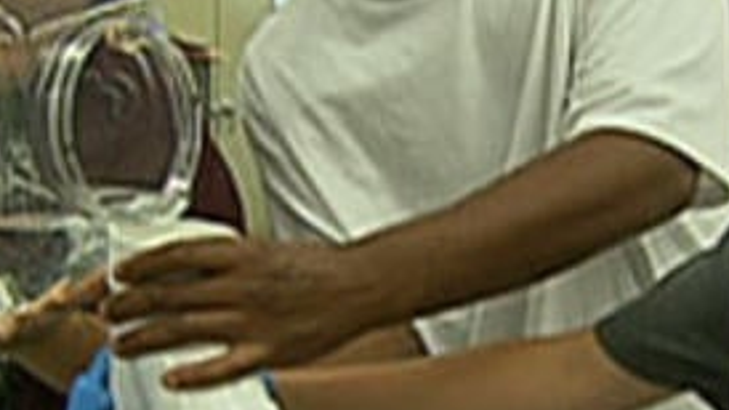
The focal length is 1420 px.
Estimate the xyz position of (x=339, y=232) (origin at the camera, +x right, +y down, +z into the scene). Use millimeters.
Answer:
(-23, 26, 1314)

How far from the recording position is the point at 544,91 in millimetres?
1226

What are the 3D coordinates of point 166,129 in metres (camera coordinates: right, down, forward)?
(-0.14, -0.05, 1.03)

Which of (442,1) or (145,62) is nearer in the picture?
(145,62)

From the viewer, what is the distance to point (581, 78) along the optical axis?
1172 millimetres

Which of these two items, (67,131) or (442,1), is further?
(442,1)

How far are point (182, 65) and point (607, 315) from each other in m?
0.38

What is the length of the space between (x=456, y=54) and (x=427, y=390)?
12.6 inches

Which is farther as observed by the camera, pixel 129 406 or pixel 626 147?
pixel 626 147

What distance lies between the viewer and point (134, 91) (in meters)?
1.02

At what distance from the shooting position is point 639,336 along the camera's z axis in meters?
1.03

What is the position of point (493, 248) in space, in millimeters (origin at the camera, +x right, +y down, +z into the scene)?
(90, 31, 993)

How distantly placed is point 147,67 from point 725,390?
1.55ft

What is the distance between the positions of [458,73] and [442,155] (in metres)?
0.08

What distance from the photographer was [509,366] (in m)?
1.09

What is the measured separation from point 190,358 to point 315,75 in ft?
1.85

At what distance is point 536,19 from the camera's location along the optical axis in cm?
122

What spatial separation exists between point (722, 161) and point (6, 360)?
0.62 m

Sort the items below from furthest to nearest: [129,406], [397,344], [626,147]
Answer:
[397,344], [626,147], [129,406]

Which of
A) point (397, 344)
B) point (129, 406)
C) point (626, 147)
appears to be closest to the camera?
point (129, 406)

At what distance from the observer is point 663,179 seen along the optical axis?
1077 millimetres

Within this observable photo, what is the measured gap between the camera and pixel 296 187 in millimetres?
1367

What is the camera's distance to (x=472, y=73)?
1258 mm
